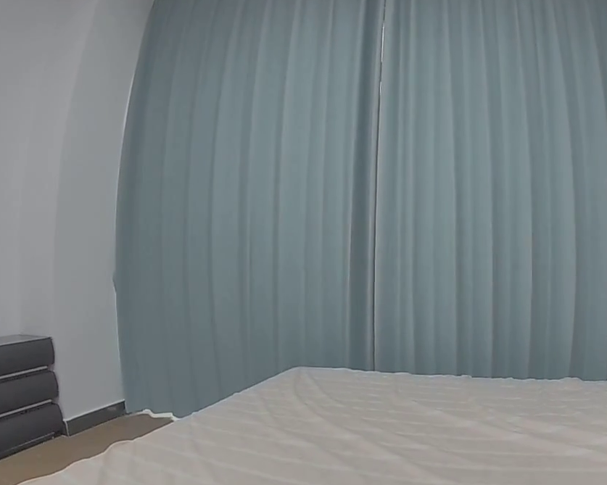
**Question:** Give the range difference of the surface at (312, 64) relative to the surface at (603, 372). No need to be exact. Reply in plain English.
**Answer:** Just about 0.8 metres.

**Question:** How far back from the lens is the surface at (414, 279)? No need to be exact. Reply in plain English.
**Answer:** 1.7 metres, roughly.

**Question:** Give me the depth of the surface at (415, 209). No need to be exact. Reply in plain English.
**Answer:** Around 1.8 metres.

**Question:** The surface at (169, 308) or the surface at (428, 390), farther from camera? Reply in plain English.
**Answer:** That would be the surface at (169, 308).

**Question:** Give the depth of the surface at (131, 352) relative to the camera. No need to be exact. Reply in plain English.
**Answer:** About 2.3 metres from the camera.

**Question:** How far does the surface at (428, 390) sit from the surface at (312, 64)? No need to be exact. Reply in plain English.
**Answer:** approx 1.8 metres

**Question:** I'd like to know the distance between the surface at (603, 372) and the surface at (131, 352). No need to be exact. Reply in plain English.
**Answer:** Looks like 2.7 metres.

